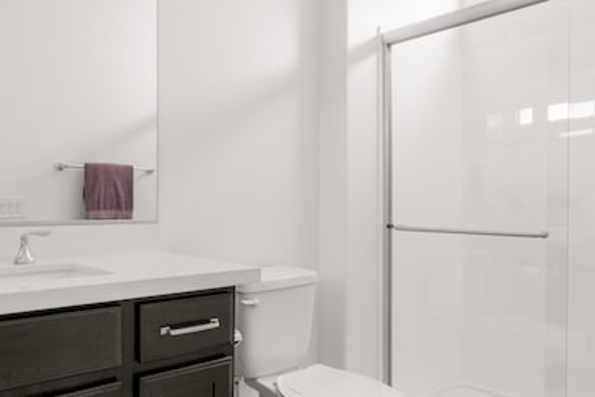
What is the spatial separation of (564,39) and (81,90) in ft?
5.68

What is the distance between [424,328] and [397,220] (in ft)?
1.66

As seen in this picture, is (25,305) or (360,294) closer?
(25,305)

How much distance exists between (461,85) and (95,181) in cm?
157

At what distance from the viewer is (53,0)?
1595 millimetres

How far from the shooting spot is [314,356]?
2351 mm

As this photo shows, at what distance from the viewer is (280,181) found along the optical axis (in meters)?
2.23

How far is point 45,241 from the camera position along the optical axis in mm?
1555

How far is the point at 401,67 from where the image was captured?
7.86ft

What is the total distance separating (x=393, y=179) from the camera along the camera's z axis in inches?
95.4

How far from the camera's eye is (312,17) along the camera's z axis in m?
2.37

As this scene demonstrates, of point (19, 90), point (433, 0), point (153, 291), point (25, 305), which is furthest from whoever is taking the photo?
point (433, 0)

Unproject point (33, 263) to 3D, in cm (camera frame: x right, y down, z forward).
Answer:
(-76, 19, 145)

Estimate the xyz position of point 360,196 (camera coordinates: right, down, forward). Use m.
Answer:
(0.28, -0.01, 2.34)

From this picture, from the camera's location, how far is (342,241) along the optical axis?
90.0 inches

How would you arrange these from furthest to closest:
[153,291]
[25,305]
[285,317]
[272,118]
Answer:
[272,118] > [285,317] > [153,291] > [25,305]

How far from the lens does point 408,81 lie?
2.40m

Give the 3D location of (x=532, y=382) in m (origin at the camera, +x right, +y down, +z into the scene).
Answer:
(0.93, 0.73, 2.13)

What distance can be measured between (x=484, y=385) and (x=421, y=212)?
31.0 inches

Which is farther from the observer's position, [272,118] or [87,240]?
[272,118]

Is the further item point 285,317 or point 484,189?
point 484,189

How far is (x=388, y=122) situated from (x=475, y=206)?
1.73 ft

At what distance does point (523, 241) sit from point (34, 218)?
5.93ft
